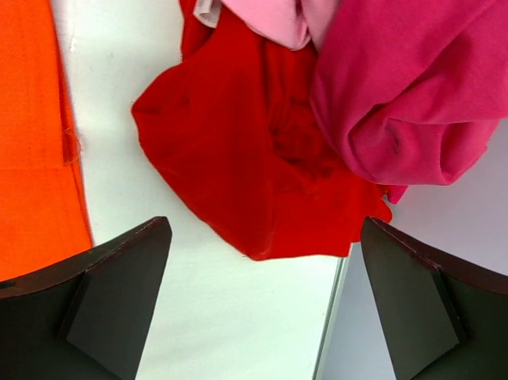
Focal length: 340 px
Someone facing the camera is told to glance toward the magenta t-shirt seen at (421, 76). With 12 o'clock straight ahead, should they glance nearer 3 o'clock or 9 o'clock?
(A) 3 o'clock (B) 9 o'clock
B

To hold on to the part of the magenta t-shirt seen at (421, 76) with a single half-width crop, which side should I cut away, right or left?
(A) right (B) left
B

